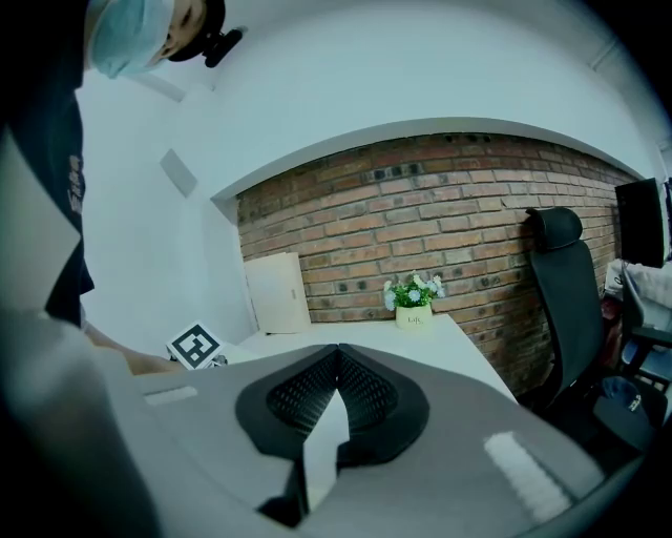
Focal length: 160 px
I need to know which of point <475, 277> and point <259, 190> is farther from the camera.

Point <259, 190> is the farther one.

I need to know which of the brick wall located at <453, 226> and point <247, 234> is farther from the camera.

Point <247, 234> is the farther one.

I need to know which of point <373, 132> and point <205, 205> is farther from the camera.

Point <205, 205> is the farther one.

Checking: how far is point <411, 247> from my camera right now?

About 0.540 m.

Give me the range from the camera to point <260, 278>.

It's about 0.597 m away.

